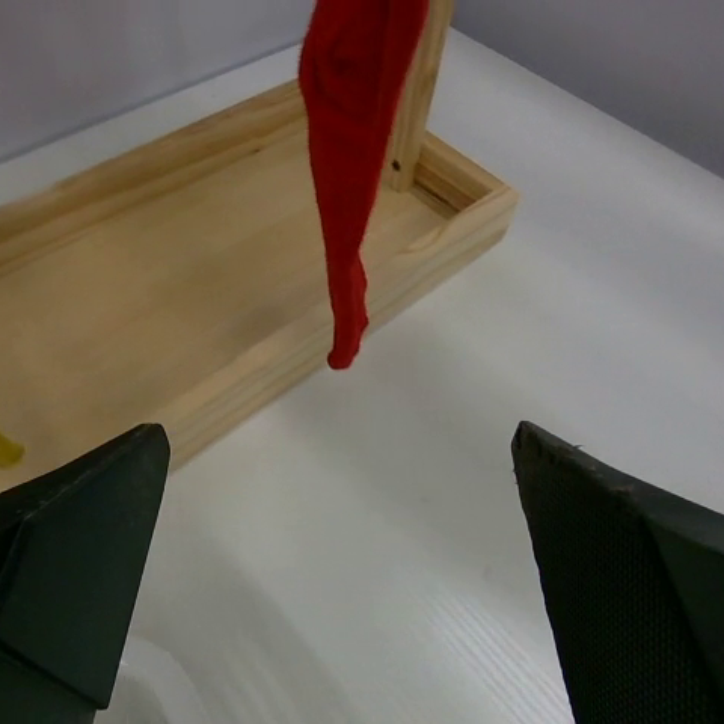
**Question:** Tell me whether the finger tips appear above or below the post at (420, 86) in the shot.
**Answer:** Below

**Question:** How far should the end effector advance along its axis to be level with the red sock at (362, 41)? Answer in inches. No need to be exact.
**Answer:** 4 inches

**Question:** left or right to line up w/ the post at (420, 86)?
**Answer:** Right

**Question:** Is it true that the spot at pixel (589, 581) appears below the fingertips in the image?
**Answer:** Yes

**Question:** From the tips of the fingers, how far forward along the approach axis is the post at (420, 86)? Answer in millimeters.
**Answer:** 375 millimeters

